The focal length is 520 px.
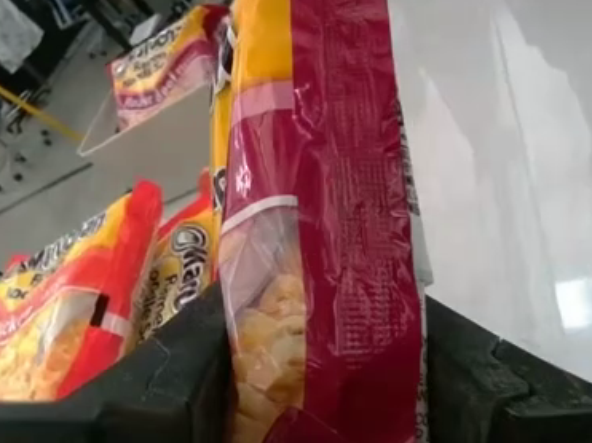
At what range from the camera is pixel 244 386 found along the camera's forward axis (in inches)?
2.83

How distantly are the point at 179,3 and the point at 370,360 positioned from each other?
4686 mm

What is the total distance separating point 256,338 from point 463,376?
0.091 ft

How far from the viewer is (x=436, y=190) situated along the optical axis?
28.4 centimetres

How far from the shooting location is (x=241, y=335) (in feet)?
0.241

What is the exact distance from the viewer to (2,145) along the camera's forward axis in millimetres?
5039

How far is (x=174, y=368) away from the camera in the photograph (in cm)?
6.5

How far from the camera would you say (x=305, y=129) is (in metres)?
0.080

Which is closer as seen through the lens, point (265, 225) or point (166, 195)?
point (265, 225)

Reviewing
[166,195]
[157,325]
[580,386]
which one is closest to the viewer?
[580,386]

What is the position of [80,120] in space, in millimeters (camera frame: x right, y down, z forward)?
(-1730, -814, 4036)

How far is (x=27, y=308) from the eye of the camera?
0.776ft

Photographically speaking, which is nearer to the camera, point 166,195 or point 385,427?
point 385,427

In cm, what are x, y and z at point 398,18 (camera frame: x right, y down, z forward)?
(8.1, -16.3, 41.8)

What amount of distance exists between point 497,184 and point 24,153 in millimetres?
5105

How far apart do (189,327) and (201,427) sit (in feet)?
0.055

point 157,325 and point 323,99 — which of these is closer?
point 323,99

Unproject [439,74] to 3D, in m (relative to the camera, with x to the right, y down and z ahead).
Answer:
(0.094, -0.097, 0.344)

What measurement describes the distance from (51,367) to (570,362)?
0.196 m

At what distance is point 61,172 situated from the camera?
3662mm

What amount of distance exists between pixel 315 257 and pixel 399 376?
2.0 centimetres

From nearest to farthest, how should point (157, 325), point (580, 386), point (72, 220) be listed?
point (580, 386) < point (157, 325) < point (72, 220)

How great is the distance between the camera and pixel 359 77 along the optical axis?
0.083 metres
